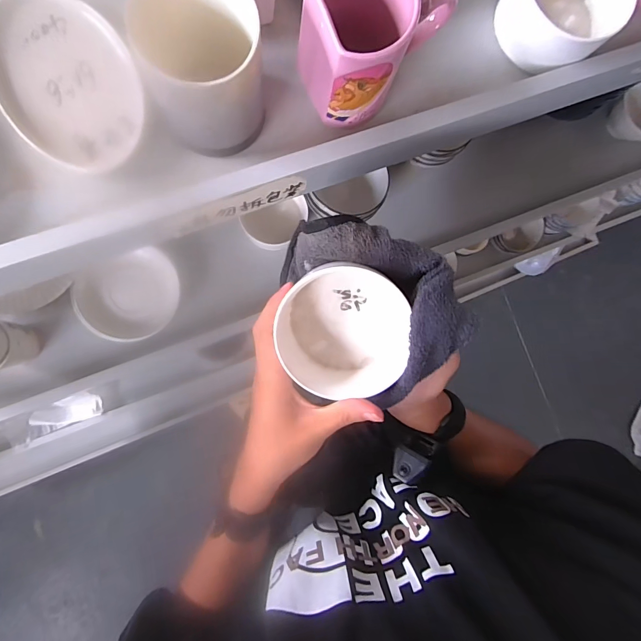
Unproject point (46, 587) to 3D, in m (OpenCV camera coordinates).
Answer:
(-1.009, 0.985, 1.411)

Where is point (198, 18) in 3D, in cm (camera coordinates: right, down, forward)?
(-7.8, -19.3, 24.5)

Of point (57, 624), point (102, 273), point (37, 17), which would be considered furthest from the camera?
point (57, 624)

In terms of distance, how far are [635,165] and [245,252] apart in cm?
79.4

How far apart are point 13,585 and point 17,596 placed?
4.4 cm

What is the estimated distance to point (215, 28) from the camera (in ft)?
0.82

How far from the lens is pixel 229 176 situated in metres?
0.32

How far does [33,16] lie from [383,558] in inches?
20.41

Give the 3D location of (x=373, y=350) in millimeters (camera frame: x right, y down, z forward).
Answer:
(45, 25, 320)

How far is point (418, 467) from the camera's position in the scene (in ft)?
1.10

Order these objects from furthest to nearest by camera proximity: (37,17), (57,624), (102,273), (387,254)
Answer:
(57,624) → (102,273) → (37,17) → (387,254)

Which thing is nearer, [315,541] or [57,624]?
[315,541]

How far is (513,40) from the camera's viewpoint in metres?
0.35

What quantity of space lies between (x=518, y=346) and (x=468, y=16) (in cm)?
156.7

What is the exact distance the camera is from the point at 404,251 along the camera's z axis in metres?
0.27

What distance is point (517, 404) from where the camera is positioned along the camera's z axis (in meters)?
1.80

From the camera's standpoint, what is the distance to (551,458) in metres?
0.40

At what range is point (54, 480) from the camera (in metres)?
1.40

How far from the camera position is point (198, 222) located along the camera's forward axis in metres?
0.33

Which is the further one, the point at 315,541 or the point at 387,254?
the point at 315,541

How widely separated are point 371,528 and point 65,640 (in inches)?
67.50

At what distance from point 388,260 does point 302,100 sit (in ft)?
0.55
